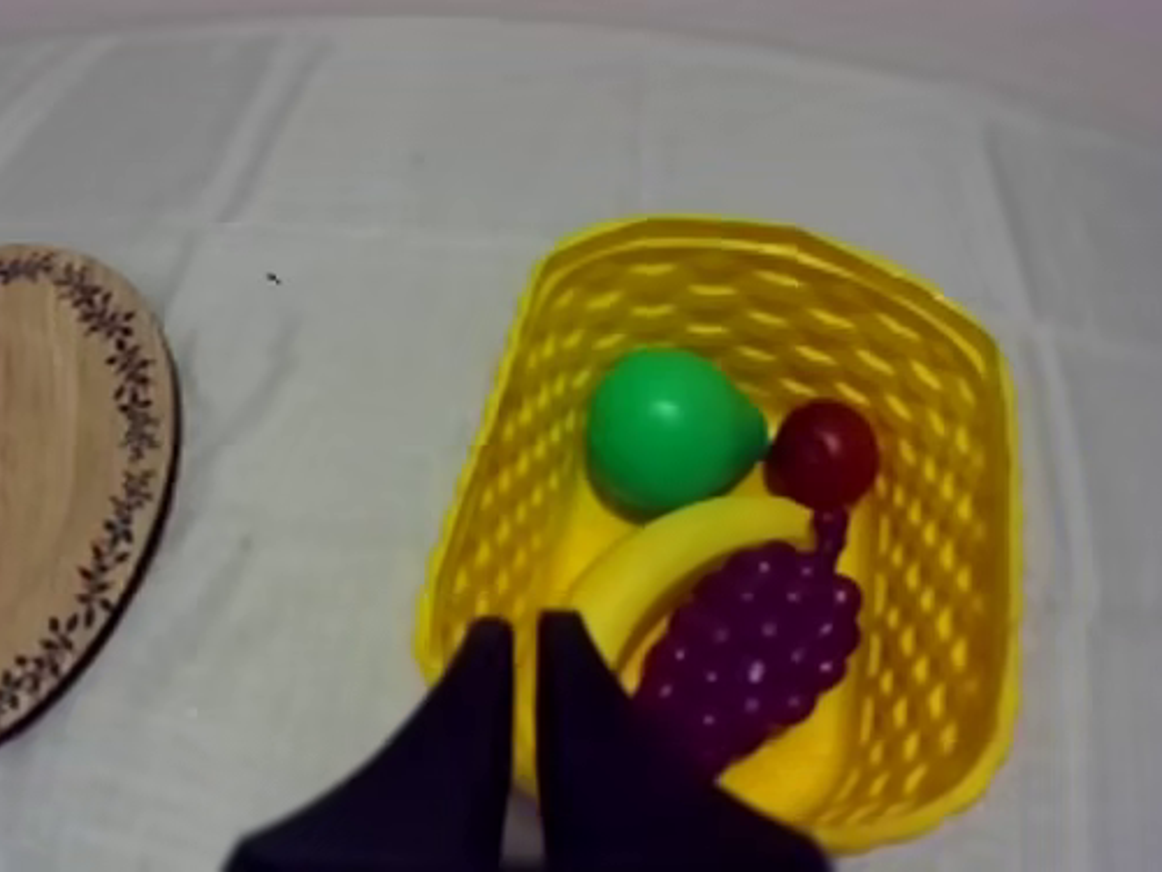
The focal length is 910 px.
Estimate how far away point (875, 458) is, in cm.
35.9
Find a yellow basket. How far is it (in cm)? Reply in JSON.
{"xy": [961, 418], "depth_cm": 32.5}
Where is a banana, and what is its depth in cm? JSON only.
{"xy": [673, 569], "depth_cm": 32.9}
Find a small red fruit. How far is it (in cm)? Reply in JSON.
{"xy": [826, 453], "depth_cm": 35.2}
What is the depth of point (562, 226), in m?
0.47
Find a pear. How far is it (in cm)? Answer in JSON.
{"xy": [669, 430], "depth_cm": 34.1}
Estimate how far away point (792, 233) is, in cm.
32.5
